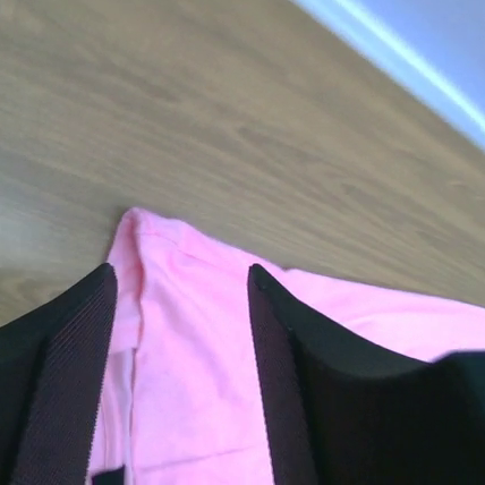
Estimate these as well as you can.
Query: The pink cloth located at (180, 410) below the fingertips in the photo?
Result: Yes
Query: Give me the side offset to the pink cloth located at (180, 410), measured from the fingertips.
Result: Left by 6 millimeters
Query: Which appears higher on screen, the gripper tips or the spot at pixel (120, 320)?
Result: The gripper tips
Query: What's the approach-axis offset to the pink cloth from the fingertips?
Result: 9 millimeters
